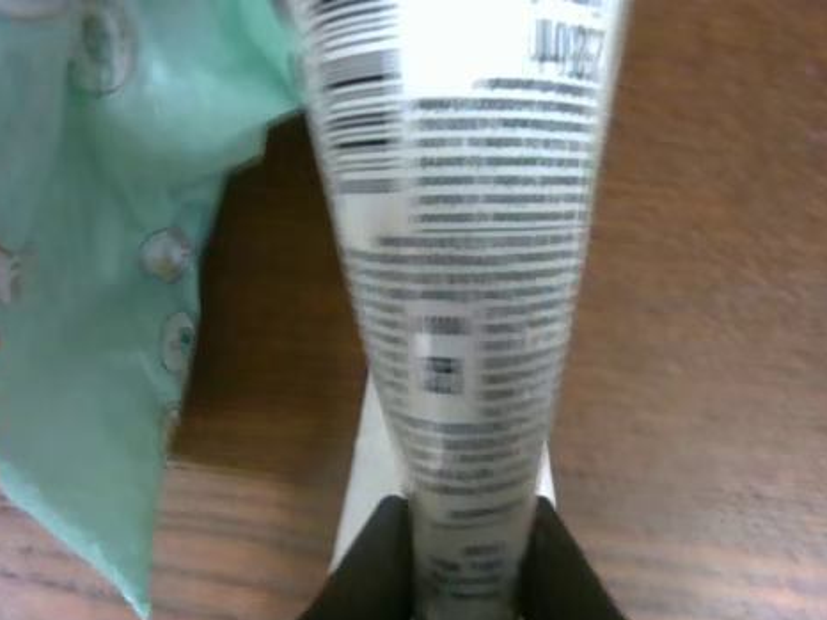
(1) Which direction of camera yaw, right or left, would take the mint-green soft packet at <96, 103> farther from the middle of the image?
Solution: Right.
(2) A vertical line sweeps across the photo from left to right. Which does it reach last, the tube at <458, 87> or the mint-green soft packet at <96, 103>?
Solution: The tube.
